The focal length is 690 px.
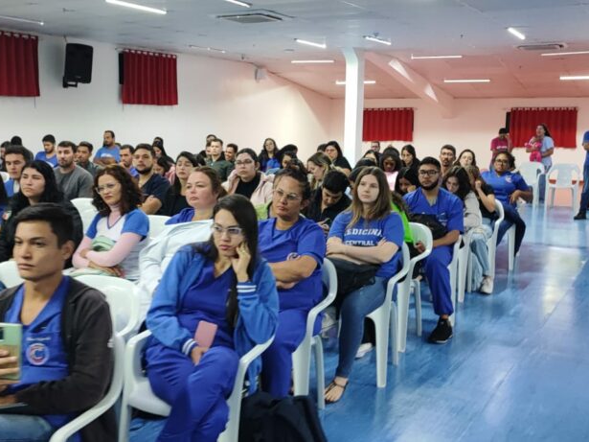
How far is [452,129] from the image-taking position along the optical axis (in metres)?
18.6

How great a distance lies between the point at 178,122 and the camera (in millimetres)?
13578

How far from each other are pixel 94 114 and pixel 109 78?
30.1 inches

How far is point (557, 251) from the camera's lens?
22.5 ft

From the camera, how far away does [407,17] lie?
8968 millimetres

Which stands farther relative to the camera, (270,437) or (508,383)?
(508,383)

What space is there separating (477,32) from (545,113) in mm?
8046

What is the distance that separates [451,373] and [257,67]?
13.0 meters

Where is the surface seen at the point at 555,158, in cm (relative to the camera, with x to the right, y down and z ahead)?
(655, -157, 1769)

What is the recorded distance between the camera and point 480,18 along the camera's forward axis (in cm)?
897

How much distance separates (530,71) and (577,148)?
3.70 metres

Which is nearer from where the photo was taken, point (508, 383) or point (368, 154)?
point (508, 383)

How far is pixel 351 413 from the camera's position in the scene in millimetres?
2986

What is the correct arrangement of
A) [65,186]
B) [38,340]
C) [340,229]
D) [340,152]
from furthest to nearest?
[340,152] > [65,186] > [340,229] > [38,340]

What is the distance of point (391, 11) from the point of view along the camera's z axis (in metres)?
8.54

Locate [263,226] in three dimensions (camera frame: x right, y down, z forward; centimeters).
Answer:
(-13, 2, 298)

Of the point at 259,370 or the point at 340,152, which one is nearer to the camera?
the point at 259,370

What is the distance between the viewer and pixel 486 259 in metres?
5.18

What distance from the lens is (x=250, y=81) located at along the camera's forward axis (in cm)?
1569

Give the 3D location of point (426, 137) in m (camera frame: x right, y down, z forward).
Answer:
(3.57, -2.26, 18.90)

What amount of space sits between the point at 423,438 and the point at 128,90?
10.6 m

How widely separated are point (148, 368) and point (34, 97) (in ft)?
30.8

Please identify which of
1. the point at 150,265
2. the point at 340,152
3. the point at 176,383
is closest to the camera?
the point at 176,383
